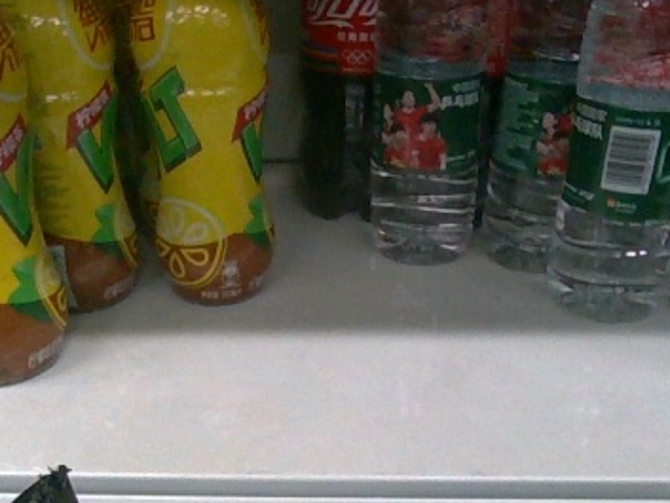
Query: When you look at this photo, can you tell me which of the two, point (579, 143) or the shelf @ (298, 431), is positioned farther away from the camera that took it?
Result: Point (579, 143).
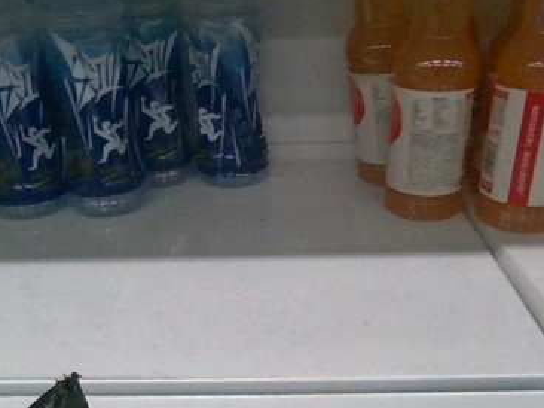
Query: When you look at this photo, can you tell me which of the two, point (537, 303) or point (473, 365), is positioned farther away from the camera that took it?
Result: Point (537, 303).
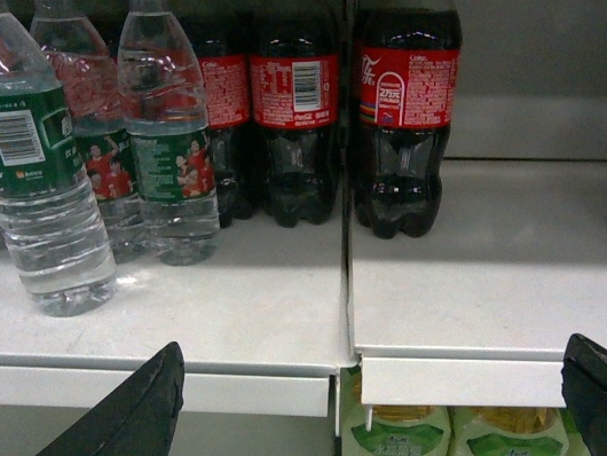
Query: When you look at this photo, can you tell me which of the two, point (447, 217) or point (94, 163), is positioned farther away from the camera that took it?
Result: Point (447, 217).
